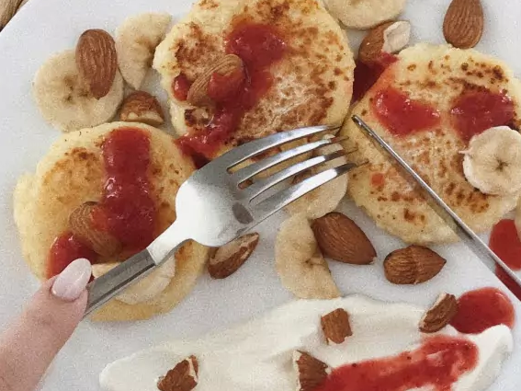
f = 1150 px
Prompt: the banana slice @ [72, 95], width
Response: Around 31 millimetres

Prompt: the pancake @ [433, 143], width
Response: Around 69 millimetres

Prompt: the fork @ [235, 198], width
Response: Around 25 millimetres

Prompt: the whole almond @ [96, 60], width
Response: Around 13 millimetres

Prompt: What distance separates the pancake @ [433, 143] from the whole almond @ [96, 60]?
Response: Around 120 millimetres

Prompt: Figure out the length of the whole almond @ [96, 60].
Response: Around 23 millimetres

